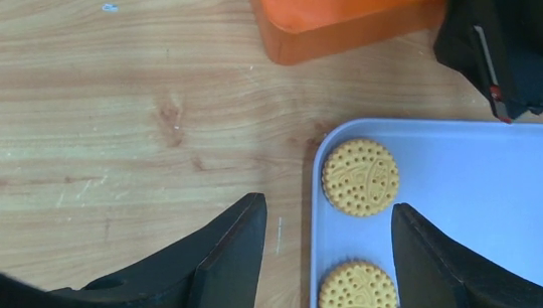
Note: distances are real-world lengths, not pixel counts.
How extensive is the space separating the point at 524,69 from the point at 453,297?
130 mm

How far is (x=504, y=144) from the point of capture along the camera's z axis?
27.4 centimetres

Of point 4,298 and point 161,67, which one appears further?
point 161,67

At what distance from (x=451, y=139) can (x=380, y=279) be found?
0.336 ft

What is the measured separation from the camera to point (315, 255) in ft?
0.869

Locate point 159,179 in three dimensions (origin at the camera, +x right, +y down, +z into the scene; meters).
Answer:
(-0.067, 0.016, 0.275)

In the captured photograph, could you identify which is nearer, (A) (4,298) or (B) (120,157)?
(A) (4,298)

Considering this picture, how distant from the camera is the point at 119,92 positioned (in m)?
0.278

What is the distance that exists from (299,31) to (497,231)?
184 mm

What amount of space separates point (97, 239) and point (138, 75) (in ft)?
0.331

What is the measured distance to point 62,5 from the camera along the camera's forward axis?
28.1 cm

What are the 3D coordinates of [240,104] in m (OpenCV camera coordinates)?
(-0.018, -0.031, 0.278)

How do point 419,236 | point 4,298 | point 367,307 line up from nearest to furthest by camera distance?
point 4,298 → point 419,236 → point 367,307

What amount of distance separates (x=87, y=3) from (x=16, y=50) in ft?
0.164

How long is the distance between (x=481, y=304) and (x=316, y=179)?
0.209m

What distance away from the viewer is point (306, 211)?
10.78 inches

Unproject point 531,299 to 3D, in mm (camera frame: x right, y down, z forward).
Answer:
(41, 23, 64)

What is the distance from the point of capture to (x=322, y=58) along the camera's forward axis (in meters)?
0.280

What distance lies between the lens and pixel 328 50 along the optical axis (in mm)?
266

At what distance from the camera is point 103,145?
0.906ft

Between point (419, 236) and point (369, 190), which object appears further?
point (369, 190)

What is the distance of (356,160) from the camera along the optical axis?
265mm

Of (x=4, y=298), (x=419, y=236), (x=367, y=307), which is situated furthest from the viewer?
(x=367, y=307)
